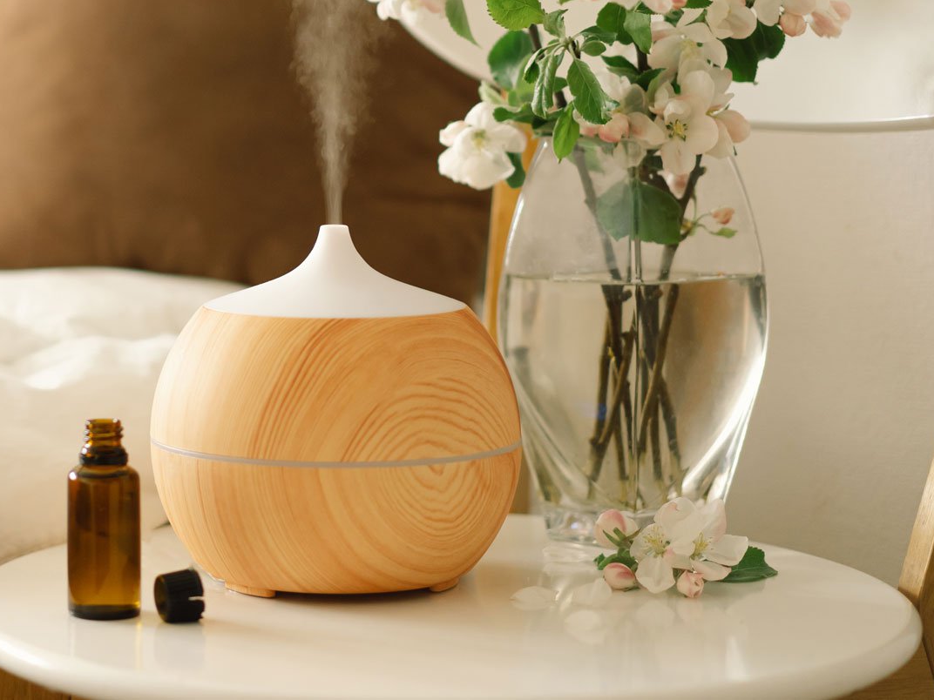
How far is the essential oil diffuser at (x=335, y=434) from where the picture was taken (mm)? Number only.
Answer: 1085
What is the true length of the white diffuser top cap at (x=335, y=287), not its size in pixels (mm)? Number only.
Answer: 121
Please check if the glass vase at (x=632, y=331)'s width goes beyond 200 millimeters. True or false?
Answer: False.
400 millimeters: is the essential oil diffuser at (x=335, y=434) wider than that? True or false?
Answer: False.
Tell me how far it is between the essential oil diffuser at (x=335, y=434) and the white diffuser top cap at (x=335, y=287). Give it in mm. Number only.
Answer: 76
